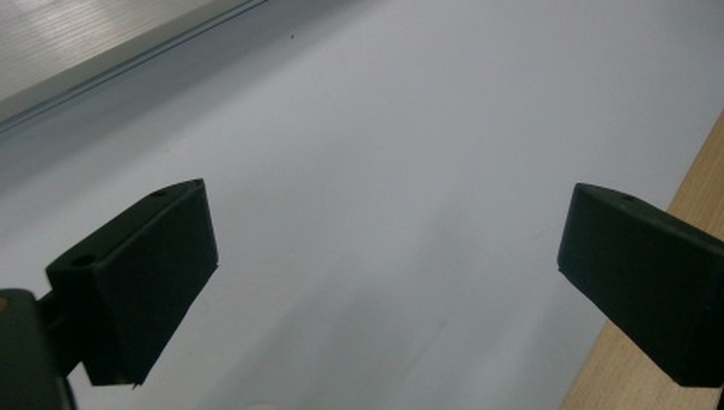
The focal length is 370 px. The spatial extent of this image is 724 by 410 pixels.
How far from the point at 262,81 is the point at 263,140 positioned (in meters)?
0.045

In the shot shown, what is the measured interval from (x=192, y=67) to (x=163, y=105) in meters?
0.032

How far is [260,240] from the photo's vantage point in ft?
0.501

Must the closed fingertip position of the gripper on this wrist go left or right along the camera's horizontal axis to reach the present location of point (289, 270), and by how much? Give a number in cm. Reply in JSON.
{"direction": "left", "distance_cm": 3.8}

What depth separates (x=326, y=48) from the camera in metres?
0.224

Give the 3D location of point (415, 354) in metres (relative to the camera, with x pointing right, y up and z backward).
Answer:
(0.019, -0.052, -0.129)

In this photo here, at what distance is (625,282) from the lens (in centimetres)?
6.5

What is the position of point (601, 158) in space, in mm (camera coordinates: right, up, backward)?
(118, 23, -181)

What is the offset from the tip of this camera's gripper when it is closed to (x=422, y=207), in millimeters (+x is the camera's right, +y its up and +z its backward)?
(17, 1, -51)

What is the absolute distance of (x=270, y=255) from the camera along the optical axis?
14.9 cm

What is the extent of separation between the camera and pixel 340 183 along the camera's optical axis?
0.169 meters

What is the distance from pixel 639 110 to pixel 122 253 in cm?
24.4

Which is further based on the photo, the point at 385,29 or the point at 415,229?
the point at 385,29

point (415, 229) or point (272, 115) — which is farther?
point (272, 115)

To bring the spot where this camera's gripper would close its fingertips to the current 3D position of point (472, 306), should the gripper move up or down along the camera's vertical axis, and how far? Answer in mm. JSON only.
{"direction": "down", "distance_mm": 36}

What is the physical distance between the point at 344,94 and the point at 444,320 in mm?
128

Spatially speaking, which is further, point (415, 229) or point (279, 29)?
point (279, 29)

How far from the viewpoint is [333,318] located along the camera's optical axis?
13.5 cm

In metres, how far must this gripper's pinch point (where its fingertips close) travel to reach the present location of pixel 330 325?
0.052

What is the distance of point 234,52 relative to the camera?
0.221 metres

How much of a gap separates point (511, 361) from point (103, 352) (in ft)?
0.394

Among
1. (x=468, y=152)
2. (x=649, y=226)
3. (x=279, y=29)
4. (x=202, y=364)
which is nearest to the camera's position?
(x=649, y=226)

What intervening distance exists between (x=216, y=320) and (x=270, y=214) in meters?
0.048

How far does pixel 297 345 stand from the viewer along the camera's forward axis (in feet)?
0.426

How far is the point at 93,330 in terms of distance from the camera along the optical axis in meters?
0.061

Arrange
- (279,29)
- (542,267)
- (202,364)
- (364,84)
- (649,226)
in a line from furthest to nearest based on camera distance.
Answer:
1. (279,29)
2. (364,84)
3. (542,267)
4. (202,364)
5. (649,226)

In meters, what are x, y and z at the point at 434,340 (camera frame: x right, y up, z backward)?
(0.026, -0.048, -0.132)
